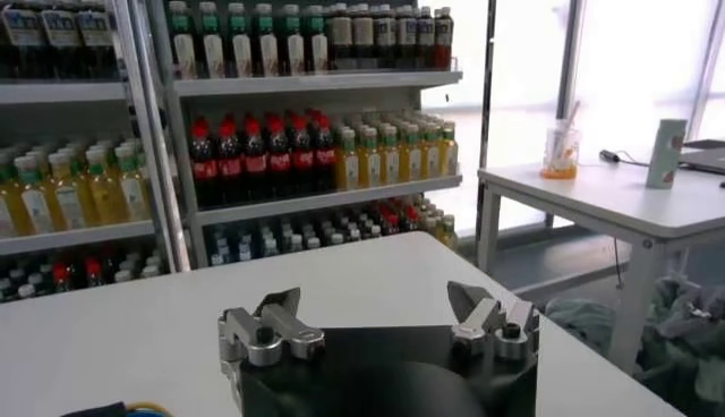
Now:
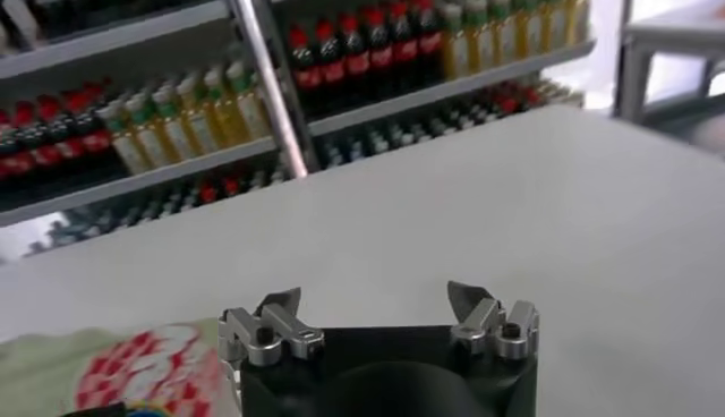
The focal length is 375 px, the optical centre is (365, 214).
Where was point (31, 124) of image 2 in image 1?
out of view
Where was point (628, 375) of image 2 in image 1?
out of view
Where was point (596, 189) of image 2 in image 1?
hidden
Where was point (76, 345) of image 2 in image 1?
out of view
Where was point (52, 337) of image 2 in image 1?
out of view
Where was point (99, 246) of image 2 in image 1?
out of view
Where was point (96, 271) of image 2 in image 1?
out of view
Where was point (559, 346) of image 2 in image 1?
out of view
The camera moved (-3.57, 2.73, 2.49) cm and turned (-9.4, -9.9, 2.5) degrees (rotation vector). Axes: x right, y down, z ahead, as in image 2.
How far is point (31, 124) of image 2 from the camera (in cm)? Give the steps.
In image 1: out of view, so can't triangulate
Depth by eye ≈ 92.0 cm
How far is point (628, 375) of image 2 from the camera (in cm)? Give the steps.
In image 1: out of view, so can't triangulate
Depth by eye ≈ 26.6 cm
